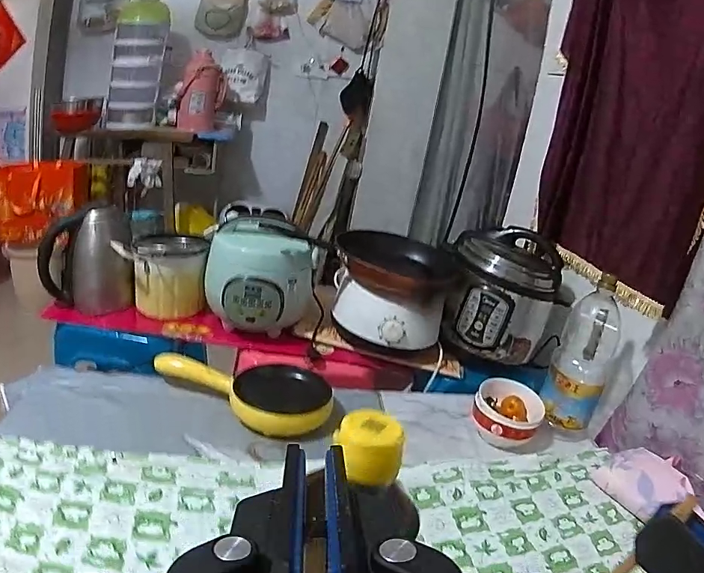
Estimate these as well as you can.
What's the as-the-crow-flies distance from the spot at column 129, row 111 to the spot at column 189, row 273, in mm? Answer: ~1311 millimeters
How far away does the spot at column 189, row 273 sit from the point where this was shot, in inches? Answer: ~34.0 inches
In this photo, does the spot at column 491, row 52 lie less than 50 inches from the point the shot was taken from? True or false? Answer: false
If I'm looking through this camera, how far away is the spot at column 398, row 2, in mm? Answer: ~1862 millimeters
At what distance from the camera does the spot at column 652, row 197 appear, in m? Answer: ~0.699 meters
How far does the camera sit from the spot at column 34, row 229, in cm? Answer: ~154.8 centimeters
